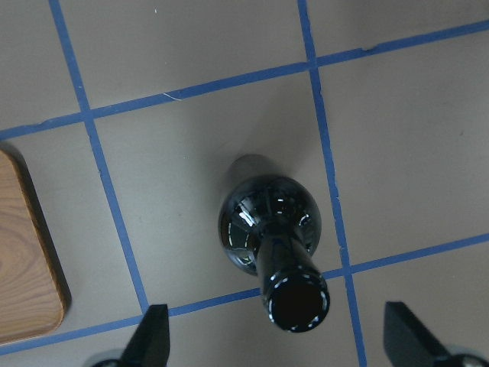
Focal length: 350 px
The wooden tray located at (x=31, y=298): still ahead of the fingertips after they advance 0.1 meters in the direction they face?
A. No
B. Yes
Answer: B. Yes
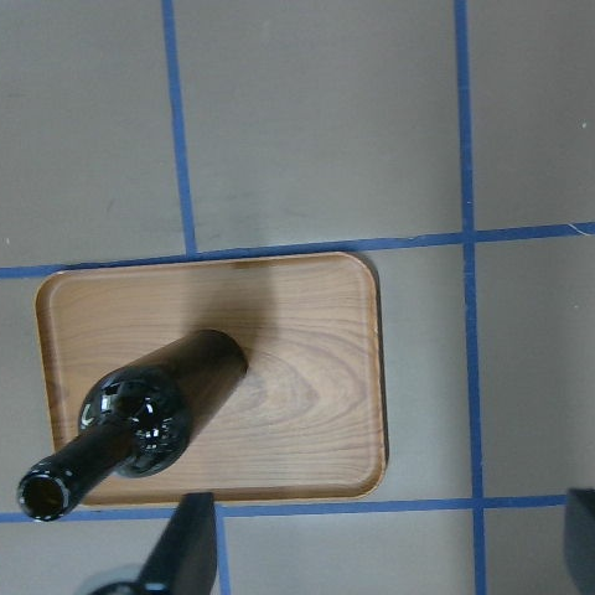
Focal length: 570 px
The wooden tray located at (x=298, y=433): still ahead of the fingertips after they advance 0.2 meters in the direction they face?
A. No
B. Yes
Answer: B. Yes
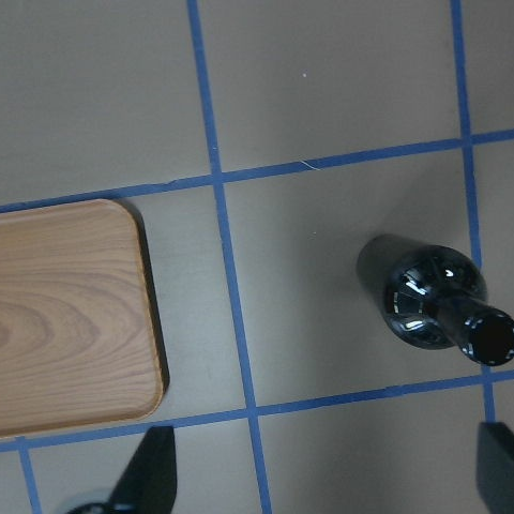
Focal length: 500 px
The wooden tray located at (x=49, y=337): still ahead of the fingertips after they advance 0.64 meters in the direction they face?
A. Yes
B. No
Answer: B. No
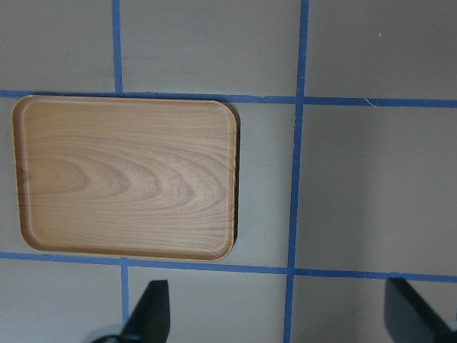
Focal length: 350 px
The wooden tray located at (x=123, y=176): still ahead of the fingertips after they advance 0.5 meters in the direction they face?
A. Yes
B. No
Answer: B. No
